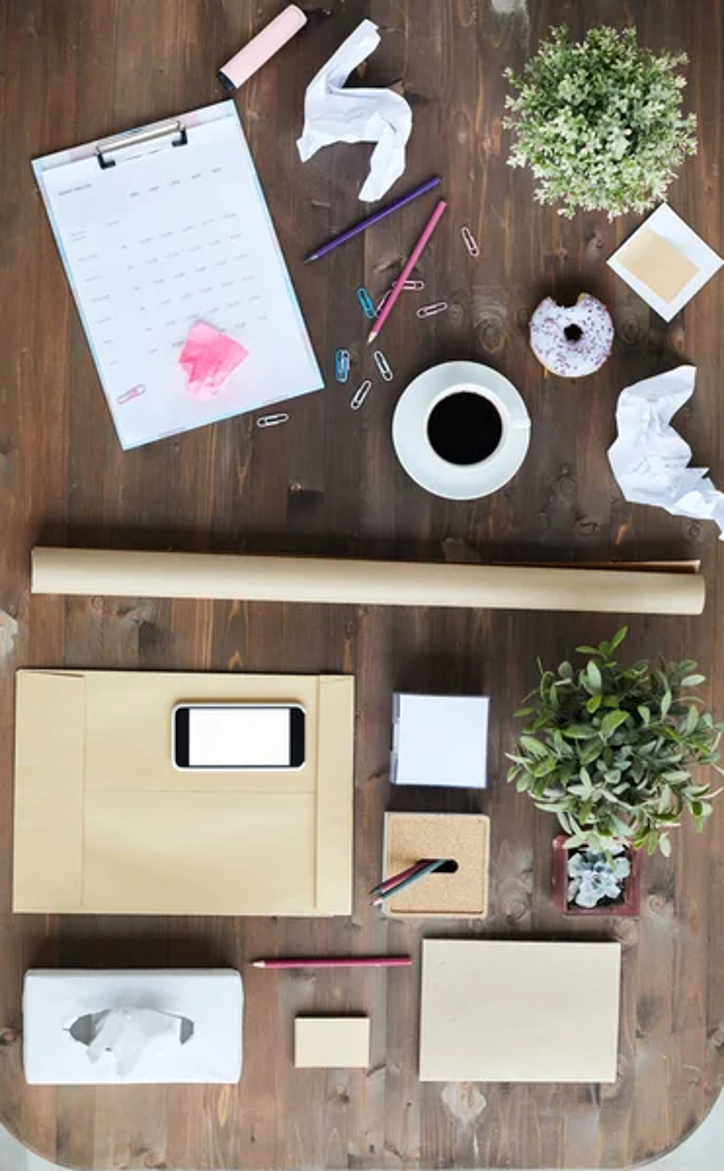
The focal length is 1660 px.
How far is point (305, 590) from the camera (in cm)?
164.5
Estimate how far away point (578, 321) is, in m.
1.656
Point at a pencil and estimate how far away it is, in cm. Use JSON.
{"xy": [338, 963], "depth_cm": 167.8}
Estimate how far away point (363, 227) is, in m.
1.686
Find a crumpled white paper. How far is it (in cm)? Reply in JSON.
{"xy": [358, 114], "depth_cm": 166.9}
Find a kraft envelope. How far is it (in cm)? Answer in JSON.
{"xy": [174, 812], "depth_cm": 166.8}
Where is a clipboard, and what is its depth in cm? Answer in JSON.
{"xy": [174, 270], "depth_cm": 167.8}
